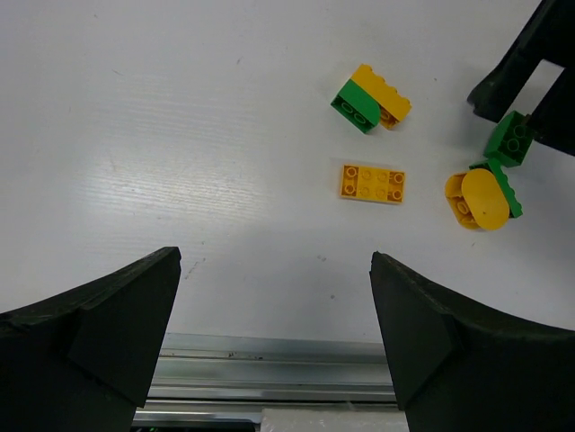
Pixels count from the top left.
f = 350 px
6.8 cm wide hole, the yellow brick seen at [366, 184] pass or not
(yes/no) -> yes
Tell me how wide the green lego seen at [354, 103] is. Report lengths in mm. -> 45 mm
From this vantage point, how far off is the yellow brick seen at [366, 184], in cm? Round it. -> 34 cm
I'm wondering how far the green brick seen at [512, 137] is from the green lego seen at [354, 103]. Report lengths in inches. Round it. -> 7 in
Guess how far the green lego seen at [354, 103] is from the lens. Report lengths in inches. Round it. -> 13 in
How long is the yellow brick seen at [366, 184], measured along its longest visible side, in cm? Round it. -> 6 cm
